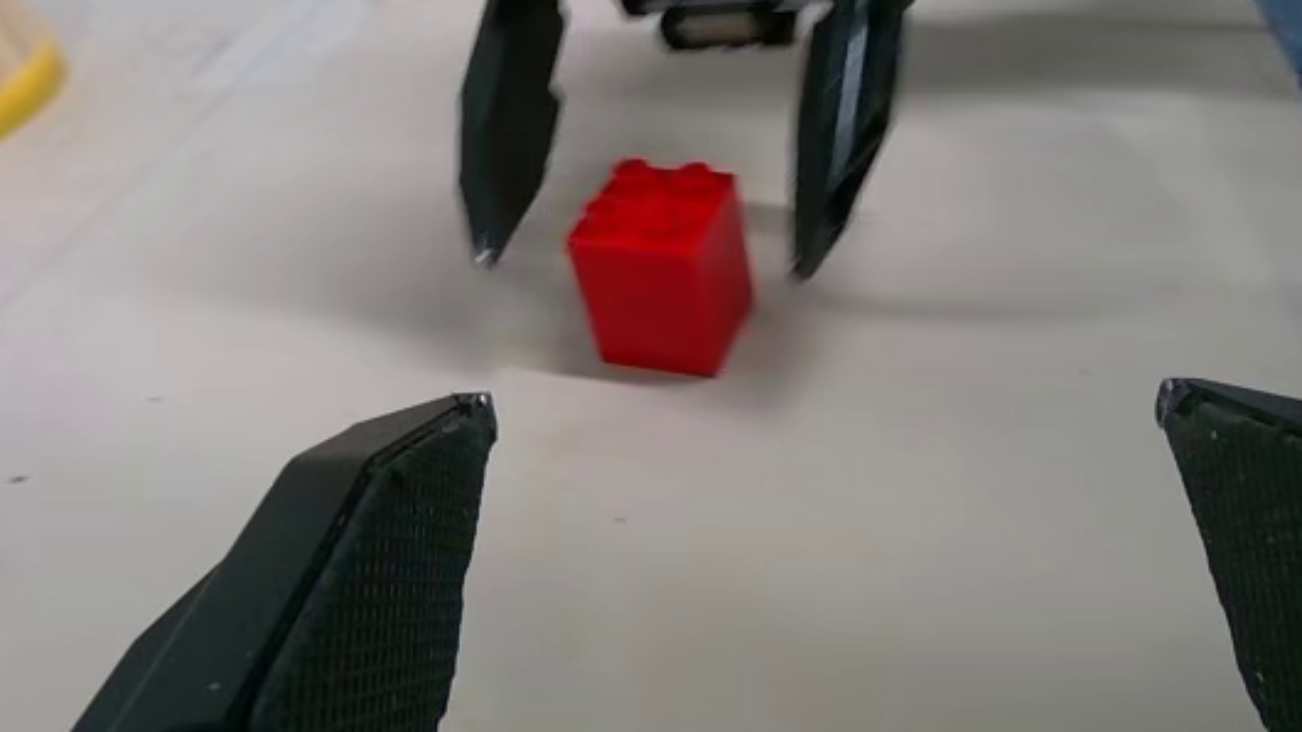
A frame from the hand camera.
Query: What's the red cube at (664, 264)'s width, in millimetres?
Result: It's about 43 mm across.
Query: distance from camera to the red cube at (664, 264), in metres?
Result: Approximately 0.209 m.
